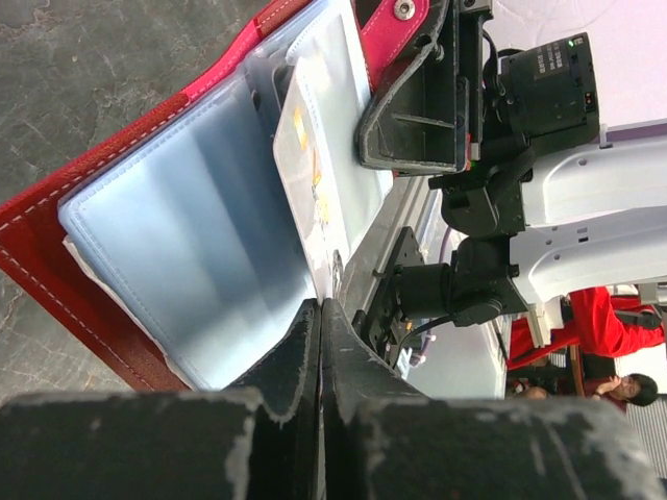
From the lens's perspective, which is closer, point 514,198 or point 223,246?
point 223,246

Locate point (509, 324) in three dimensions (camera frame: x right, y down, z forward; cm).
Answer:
(43.9, 18.6, 113.0)

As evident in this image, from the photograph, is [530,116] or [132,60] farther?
[530,116]

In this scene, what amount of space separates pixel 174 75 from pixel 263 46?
0.183 meters

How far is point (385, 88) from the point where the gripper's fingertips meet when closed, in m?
0.108

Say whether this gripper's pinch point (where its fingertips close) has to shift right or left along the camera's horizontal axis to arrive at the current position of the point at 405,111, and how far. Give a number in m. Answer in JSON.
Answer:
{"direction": "right", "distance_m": 0.039}

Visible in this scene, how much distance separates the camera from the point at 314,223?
0.141 meters

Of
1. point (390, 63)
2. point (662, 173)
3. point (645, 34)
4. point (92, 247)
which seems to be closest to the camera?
point (92, 247)

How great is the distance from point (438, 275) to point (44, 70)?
398 mm

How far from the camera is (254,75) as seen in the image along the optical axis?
0.434ft

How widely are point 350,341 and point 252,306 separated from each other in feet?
0.161

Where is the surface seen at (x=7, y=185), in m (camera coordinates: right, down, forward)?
(-0.144, -0.028, 0.195)

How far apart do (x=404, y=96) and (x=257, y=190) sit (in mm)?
111

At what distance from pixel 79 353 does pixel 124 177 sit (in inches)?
5.97

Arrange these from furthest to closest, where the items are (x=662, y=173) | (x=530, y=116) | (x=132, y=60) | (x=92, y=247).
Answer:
(x=662, y=173) → (x=530, y=116) → (x=132, y=60) → (x=92, y=247)

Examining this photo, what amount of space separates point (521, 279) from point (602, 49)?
36.4cm

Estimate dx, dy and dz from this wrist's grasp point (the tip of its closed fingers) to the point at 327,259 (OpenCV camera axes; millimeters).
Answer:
(2, -16, 4)

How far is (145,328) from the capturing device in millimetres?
109

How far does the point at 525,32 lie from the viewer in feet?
1.957

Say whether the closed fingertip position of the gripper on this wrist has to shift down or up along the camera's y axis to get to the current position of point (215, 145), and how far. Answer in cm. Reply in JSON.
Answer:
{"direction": "up", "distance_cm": 4.8}

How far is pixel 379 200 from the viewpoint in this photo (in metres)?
0.213

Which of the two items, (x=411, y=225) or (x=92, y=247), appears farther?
(x=411, y=225)

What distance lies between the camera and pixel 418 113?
9.12 inches

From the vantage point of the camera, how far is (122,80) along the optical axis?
0.253 m

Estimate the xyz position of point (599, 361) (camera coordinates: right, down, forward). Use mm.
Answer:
(1865, 784, 3157)

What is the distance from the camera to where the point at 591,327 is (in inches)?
50.90

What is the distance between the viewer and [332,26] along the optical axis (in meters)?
0.158
